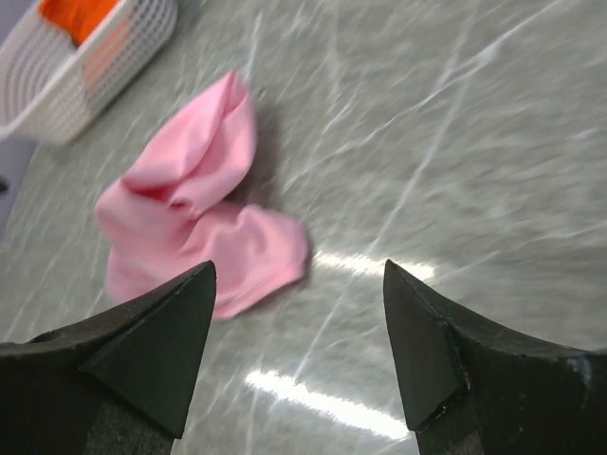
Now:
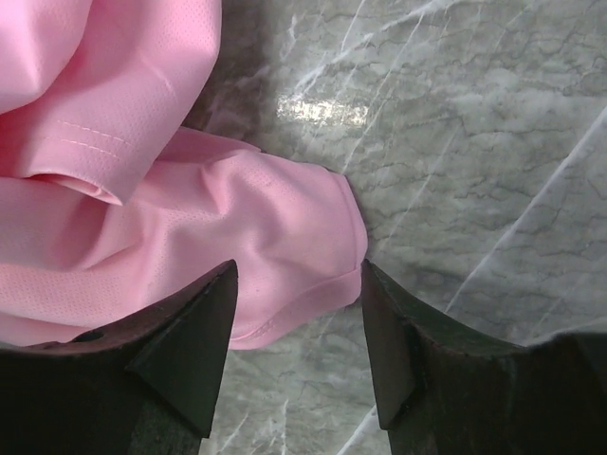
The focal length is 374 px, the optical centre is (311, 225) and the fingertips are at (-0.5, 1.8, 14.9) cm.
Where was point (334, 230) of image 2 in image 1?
[289, 245]
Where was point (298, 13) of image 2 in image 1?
[289, 155]
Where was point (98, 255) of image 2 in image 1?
[185, 246]
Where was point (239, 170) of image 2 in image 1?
[250, 210]
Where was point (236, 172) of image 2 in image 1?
[249, 211]
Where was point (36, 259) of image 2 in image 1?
[163, 241]
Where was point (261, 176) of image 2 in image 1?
[259, 216]
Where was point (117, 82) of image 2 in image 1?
[208, 177]
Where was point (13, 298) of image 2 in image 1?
[149, 261]
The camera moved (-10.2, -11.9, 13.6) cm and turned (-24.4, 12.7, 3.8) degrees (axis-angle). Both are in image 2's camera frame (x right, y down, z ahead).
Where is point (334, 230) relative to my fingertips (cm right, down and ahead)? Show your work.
Same point in image 1: (289, 245)
Lens distortion: small
Without the rotation = (289, 245) rotated by (24.4, -12.7, -3.8) degrees = (193, 80)
Shift in y = 80 − 230 = -150 px
Pixels from centre = 80 − 225 = -145 px
Depth = (focal length × move down − pixels from centre × move ahead) ÷ shift = (374 × (-11.9) − (-145) × 13.6) ÷ (-150) = (-4450.6 − (-1972)) ÷ (-150) = -2478.6 ÷ (-150) = 16.5 cm
Right of the camera = (x − centre x) × depth ÷ focal length = (334 − 311) × 16.5 ÷ 374 = 1.0 cm
Down from the camera = (y − centre y) × depth ÷ focal length = (230 − 225) × 16.5 ÷ 374 = 0.2 cm
Offset = (right, down, depth) − fingertips = (1.0, 0.2, 16.5) − (-0.5, 1.8, 14.9) = (1.5, -1.6, 1.6) cm
If I closed now, would that point be between the fingertips? no
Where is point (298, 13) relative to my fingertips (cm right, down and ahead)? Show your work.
Same point in image 1: (289, 155)
Lens distortion: small
Without the rotation = (289, 155) rotated by (24.4, -12.7, -3.8) degrees = (176, -40)
Shift in x = 176 − 298 = -122 px
Pixels from centre = 176 − 311 = -135 px
Depth = (focal length × move right − pixels from centre × move ahead) ÷ shift = (374 × (-10.2) − (-135) × 13.6) ÷ (-122) = (-3814.8 − (-1836)) ÷ (-122) = -1978.8 ÷ (-122) = 16.2 cm
Right of the camera = (x − centre x) × depth ÷ focal length = (298 − 311) × 16.2 ÷ 374 = -0.6 cm
Down from the camera = (y − centre y) × depth ÷ focal length = (13 − 225) × 16.2 ÷ 374 = -9.2 cm
Offset = (right, down, depth) − fingertips = (-0.6, -9.2, 16.2) − (-0.5, 1.8, 14.9) = (-0.1, -11.0, 1.3) cm
If I closed now, would that point be between the fingertips? no
